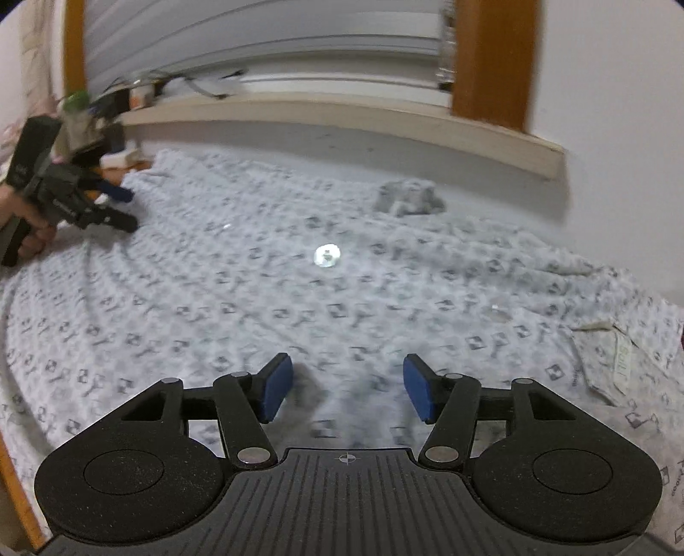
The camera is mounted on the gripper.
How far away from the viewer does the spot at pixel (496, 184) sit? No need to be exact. I'd estimate 28 cm.
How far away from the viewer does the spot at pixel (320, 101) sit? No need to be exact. I'd estimate 29 cm.
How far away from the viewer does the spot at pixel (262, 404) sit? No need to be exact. I'd estimate 9 cm.
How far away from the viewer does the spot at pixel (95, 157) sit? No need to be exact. I'd estimate 54 cm.
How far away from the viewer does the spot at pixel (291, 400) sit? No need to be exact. I'd estimate 14 cm.
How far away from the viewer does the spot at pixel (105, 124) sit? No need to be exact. I'd estimate 50 cm.
